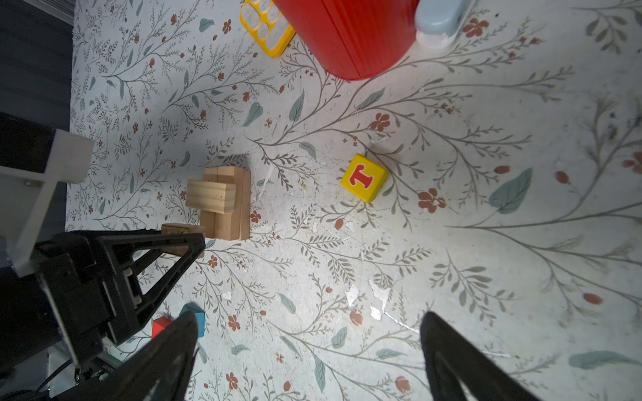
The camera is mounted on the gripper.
### Planning a pinch grasp: is the yellow cube narrower than the 0.06 m finger gap? Answer in JSON.
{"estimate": true}

### Find the depth of the yellow cube. [m] Answer in JSON.
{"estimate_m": 0.185}

